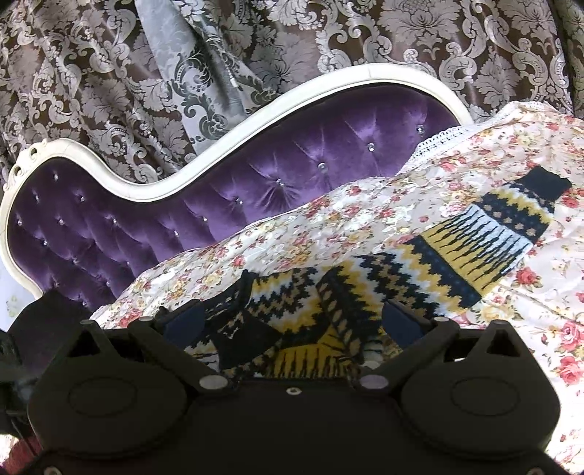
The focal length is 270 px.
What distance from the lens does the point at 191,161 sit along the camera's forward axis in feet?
1.735

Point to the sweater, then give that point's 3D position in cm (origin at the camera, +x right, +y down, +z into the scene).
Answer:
[365,292], at (6.3, 4.8, 23.5)

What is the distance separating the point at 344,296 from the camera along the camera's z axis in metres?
0.235

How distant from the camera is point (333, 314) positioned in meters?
0.227

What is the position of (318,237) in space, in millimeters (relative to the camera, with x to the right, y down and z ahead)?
(32, -3, 383)

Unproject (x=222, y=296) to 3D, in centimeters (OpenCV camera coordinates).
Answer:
(-10.2, 8.0, 36.4)

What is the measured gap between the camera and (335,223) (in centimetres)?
38.7

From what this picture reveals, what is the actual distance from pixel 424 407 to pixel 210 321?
1.058ft

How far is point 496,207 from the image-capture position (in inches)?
9.68

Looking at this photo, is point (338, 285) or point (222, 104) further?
point (222, 104)

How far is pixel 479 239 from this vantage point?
0.230 meters

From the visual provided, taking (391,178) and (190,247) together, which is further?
(190,247)

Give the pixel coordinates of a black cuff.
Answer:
(248,340)

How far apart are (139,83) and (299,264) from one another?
1.542ft

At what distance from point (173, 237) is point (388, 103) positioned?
0.526 metres

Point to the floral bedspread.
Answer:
(548, 300)

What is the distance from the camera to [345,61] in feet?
1.342

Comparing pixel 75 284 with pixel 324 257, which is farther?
pixel 75 284

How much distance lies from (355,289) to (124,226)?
590 millimetres

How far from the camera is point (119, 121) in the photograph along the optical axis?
0.484 m

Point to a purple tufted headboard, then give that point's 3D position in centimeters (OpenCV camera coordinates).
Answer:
(183, 205), at (-24.4, -7.4, 55.4)
